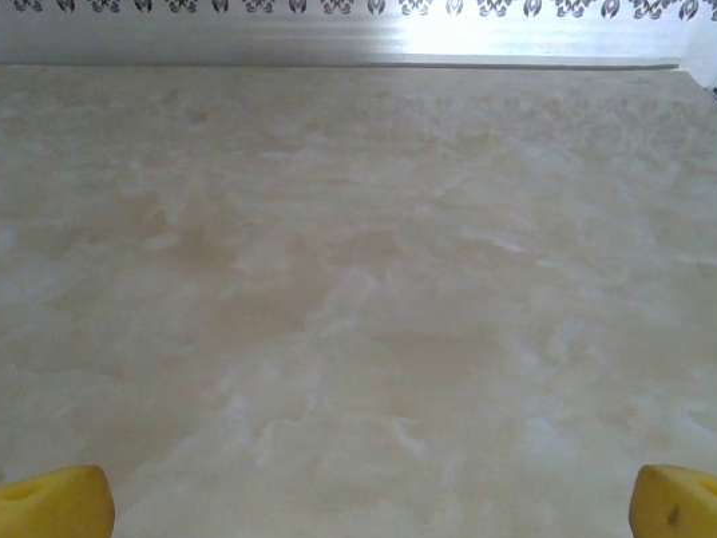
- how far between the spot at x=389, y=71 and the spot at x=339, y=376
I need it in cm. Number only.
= 28.7
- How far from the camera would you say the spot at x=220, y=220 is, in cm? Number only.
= 28.3
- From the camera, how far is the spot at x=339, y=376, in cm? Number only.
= 20.9
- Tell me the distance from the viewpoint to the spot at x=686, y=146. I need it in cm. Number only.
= 33.8
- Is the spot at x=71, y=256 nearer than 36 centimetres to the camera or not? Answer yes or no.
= Yes.
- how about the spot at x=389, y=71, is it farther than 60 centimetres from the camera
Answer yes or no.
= No.
